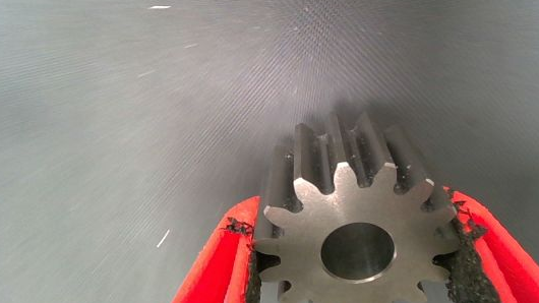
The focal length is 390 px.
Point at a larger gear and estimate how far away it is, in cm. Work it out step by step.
Location: (357, 213)
Edges: (267, 203), (456, 240)
Apparent size = sqrt((456 - 267)**2 + (240 - 203)**2) = 193 px
Actual size ~ 3.8 cm
Depth = focal length * actual size / apparent size = 390 * 3.8 / 193 = 7.7 cm
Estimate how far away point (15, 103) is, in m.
0.10
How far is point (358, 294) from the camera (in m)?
0.08
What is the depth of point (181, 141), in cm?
10.8
